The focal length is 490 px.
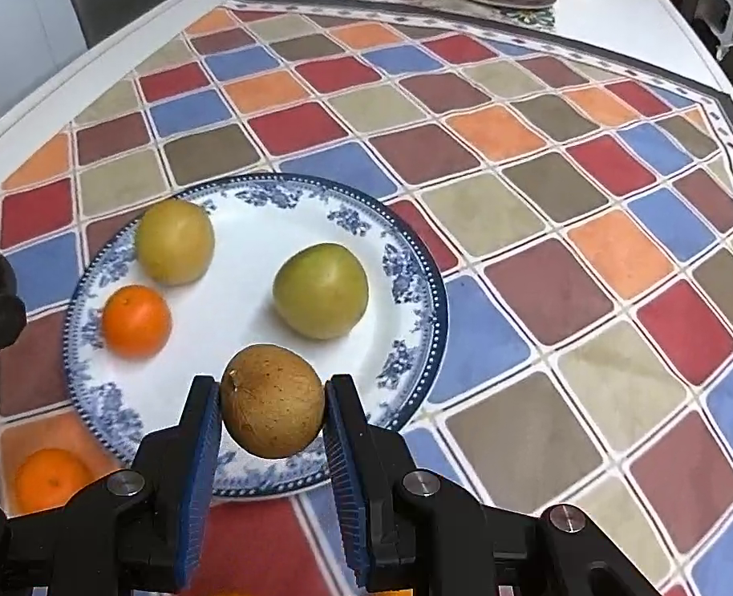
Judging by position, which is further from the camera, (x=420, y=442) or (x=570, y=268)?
(x=570, y=268)

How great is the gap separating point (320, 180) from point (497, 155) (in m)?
0.151

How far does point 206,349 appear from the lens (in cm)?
25.9

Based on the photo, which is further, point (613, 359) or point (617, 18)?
point (617, 18)

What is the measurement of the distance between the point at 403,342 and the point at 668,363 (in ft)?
0.567

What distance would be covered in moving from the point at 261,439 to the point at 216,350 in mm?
166

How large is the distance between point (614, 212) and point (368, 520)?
34.8 cm

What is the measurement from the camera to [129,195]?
0.338 metres

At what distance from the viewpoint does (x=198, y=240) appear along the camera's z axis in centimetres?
26.6

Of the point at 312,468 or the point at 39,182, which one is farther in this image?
the point at 39,182

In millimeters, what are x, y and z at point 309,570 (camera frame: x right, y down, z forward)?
(-20, 122, 196)

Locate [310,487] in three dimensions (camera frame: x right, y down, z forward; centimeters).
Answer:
(-2.2, 8.4, 20.7)

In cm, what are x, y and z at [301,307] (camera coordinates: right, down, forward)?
(-3.2, 0.5, 24.2)

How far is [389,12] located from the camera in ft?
1.860

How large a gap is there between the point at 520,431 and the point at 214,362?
166 mm

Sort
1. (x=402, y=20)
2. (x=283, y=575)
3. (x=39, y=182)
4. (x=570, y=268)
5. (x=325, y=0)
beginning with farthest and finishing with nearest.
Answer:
(x=325, y=0) > (x=402, y=20) > (x=39, y=182) > (x=570, y=268) > (x=283, y=575)

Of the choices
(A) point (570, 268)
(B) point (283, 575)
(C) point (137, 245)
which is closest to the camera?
(B) point (283, 575)

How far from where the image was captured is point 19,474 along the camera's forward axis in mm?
177

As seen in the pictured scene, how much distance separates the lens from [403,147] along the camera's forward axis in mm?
379

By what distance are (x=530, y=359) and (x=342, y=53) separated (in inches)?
15.02

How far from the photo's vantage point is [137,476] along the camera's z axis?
0.073 metres

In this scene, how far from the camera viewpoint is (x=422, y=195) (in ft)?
1.128

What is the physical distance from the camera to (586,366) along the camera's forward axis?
265 millimetres
